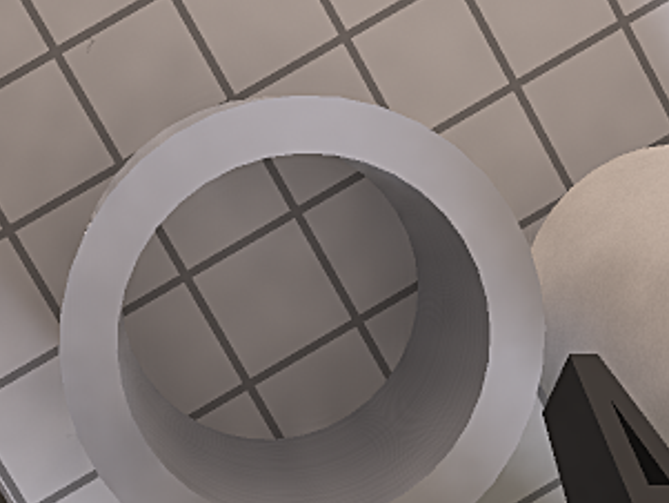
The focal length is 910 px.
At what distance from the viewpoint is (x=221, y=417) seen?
237 mm

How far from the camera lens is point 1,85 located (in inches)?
8.34

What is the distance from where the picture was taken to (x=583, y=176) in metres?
0.247

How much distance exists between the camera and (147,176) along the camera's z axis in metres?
0.176

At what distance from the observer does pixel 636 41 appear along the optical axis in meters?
0.244

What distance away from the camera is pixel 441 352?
0.729ft
